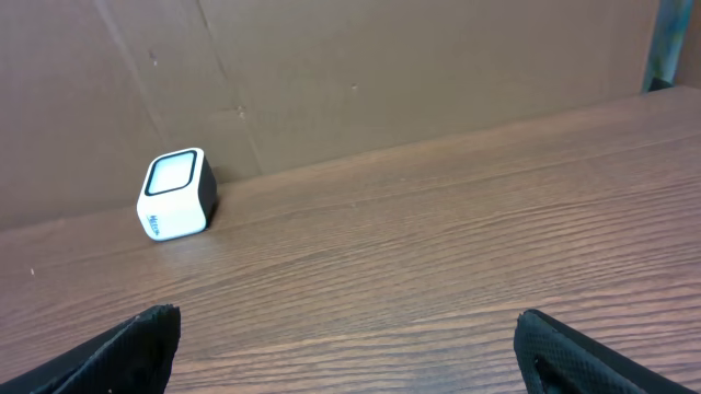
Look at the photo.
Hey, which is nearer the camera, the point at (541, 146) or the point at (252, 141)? the point at (541, 146)
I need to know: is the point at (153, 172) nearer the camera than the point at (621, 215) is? no
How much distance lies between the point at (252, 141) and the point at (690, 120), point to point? 66.0 cm
